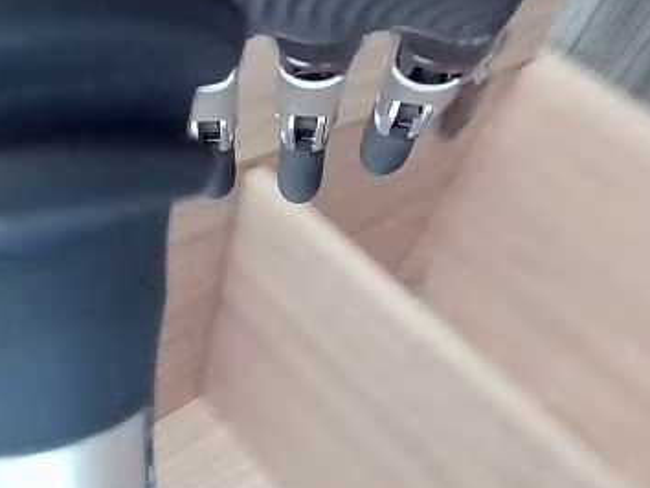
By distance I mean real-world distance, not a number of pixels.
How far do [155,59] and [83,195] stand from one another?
0.02 m

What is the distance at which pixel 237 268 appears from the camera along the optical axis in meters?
0.42

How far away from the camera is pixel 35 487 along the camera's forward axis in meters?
0.05

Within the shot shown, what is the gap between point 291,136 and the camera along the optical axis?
186mm

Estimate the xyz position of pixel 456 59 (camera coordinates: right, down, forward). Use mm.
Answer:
(32, -46, 160)

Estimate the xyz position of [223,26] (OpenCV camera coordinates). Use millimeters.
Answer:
(-12, -24, 64)

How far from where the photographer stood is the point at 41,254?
0.164 feet

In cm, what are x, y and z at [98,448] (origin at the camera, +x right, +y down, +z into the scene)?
(-2.5, 2.3, 5.6)

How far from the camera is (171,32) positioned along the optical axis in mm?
58

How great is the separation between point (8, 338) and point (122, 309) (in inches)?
0.49

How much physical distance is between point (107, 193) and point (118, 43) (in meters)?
0.01

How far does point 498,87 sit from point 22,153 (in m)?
0.59

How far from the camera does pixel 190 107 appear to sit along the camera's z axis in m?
0.06

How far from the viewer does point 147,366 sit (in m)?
0.06

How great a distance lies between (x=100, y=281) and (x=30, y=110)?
0.02m

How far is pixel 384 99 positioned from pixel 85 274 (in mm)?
151

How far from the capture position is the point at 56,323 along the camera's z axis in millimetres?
53

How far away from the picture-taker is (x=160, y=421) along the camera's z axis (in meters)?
0.52
